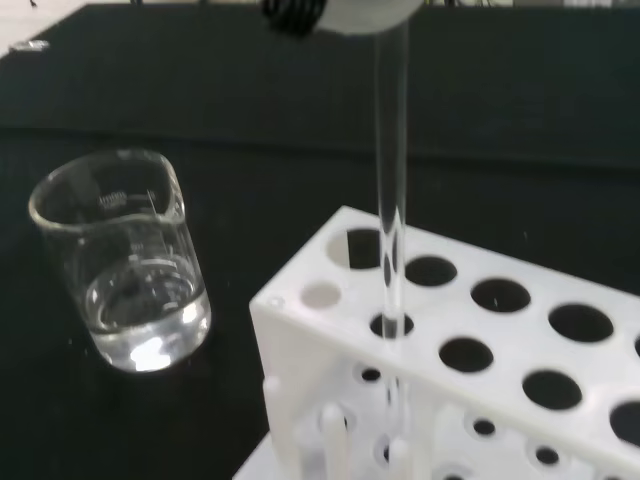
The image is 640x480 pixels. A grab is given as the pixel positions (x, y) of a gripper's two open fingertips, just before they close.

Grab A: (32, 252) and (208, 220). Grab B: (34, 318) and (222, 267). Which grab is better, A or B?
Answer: A

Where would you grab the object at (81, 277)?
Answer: [[28, 266], [206, 206]]

